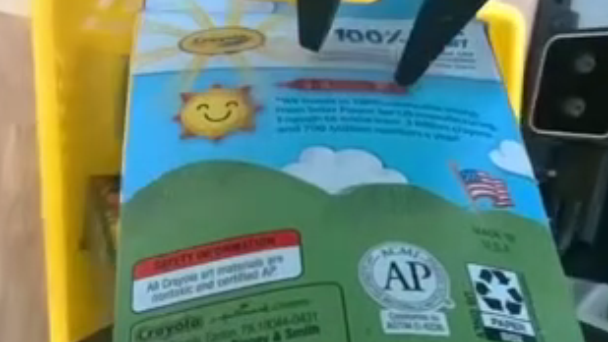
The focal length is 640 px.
From the camera's viewpoint, the closer of pixel (22, 124) and pixel (67, 34) is pixel (67, 34).
When pixel (441, 297) and pixel (0, 154) are compared by camera distance, the farther is pixel (0, 154).
Along the camera's viewing axis, pixel (95, 295) is 163 mm out.
The depth of pixel (384, 81) is 116 mm.
Pixel (260, 81) lies at roughly 115 mm from the camera.
